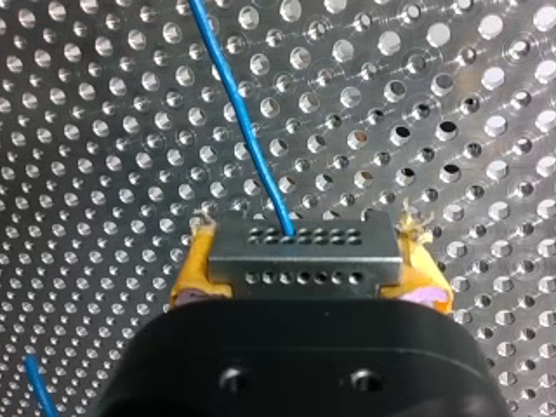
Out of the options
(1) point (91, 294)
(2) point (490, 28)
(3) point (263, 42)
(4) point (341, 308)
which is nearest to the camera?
(4) point (341, 308)

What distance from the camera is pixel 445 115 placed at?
0.731 feet

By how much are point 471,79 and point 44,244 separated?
0.28 metres

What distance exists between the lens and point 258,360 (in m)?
0.07

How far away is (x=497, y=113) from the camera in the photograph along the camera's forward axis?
216 mm

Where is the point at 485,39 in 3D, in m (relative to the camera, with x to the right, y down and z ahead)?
(0.082, -0.067, 0.205)

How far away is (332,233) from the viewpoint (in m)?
0.12

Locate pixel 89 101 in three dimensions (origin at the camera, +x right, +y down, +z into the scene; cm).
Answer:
(-9.9, -5.6, 27.9)

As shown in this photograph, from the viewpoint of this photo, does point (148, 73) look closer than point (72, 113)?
Yes

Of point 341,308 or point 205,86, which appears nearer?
point 341,308

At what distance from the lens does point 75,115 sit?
11.32 inches

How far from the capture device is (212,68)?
0.25m

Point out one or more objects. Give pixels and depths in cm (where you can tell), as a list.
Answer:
- grey connector [301, 256]: 11.6 cm
- blue cable [240, 112]

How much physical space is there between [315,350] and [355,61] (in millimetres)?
173

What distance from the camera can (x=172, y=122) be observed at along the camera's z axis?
0.882 ft

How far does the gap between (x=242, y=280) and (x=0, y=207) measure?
28.1cm

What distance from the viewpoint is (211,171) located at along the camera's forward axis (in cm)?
27.5

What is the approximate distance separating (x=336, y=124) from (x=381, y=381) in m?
0.18
